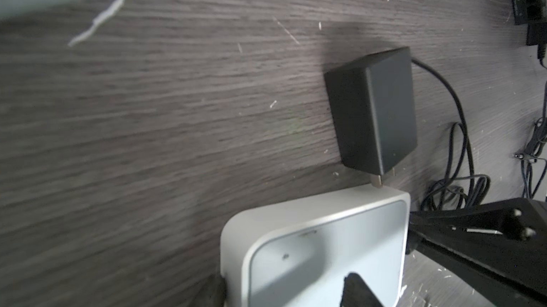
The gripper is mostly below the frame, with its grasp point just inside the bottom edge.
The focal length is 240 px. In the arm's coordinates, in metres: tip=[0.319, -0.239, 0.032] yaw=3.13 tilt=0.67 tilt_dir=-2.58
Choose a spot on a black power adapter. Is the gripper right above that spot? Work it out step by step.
Black power adapter: pixel (372, 111)
Going straight down, the gripper lands at: (280, 290)
Error right in the picture ~ 0.042 m
Error up in the picture ~ 0.065 m
Picture right, in the arm's axes = (cos(yaw), sin(yaw)) = (cos(3.13), sin(3.13)) = (-1.000, 0.012)
Picture up, in the arm's axes = (-sin(yaw), cos(yaw)) = (-0.012, -1.000)
Move = error right * picture right + error up * picture up = 0.042 * (-1.000, 0.012) + 0.065 * (-0.012, -1.000) = (-0.043, -0.064) m
New position = tip + move = (0.319, -0.239) + (-0.043, -0.064) = (0.276, -0.303) m
Length of the move = sqrt((-0.043)**2 + (-0.064)**2) = 0.077 m
Lined up (within 0.02 m)? 0.077 >= 0.02, so no
